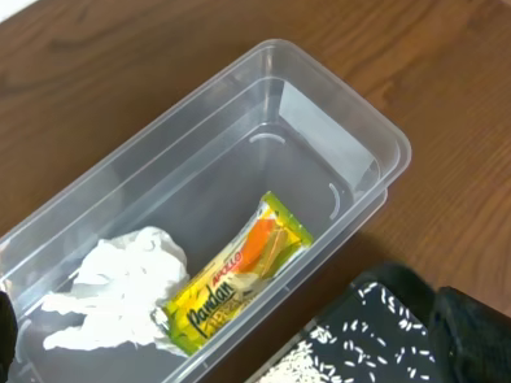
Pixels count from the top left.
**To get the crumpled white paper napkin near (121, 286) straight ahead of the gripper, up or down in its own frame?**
Down.

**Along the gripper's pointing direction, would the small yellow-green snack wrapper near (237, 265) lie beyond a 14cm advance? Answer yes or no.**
Yes.

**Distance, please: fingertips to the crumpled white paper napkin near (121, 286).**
23.7cm.

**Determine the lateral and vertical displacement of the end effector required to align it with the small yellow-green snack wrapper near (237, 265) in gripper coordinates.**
1.7cm right, 12.8cm down.

